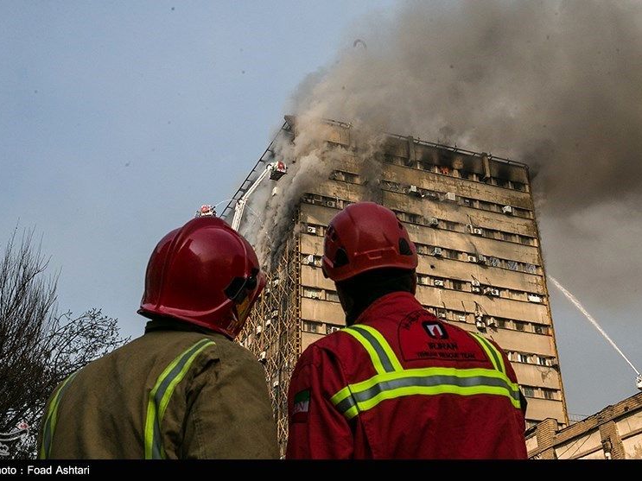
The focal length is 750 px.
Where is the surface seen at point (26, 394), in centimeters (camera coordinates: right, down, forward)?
(-626, 327, 1597)

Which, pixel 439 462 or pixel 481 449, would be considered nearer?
pixel 439 462

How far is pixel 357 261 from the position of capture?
3.08 m

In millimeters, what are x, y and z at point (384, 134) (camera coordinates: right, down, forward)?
(4194, -7066, 49751)

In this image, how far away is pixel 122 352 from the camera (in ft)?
7.68

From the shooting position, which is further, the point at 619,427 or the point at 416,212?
the point at 416,212

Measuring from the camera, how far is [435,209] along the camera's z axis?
49.3 m

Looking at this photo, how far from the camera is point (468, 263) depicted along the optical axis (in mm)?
48242

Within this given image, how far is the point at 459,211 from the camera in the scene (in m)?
50.1

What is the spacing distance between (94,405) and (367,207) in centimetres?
152

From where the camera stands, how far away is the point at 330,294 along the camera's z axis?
4284cm

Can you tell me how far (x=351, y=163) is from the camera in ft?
159

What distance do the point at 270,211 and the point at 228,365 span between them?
151 feet

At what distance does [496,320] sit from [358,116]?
53.1 ft

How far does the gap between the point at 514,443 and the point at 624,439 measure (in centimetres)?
2135

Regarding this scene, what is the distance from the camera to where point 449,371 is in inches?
101

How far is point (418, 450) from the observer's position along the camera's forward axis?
2418 millimetres

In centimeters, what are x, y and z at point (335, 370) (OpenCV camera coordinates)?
(5, 43, 250)

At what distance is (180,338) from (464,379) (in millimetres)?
985

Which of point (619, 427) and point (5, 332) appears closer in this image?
point (5, 332)

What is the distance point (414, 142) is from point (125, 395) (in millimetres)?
49893

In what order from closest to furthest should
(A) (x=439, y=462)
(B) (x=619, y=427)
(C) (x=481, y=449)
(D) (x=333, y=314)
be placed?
(A) (x=439, y=462)
(C) (x=481, y=449)
(B) (x=619, y=427)
(D) (x=333, y=314)

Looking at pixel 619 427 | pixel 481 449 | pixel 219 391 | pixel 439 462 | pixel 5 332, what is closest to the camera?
pixel 439 462
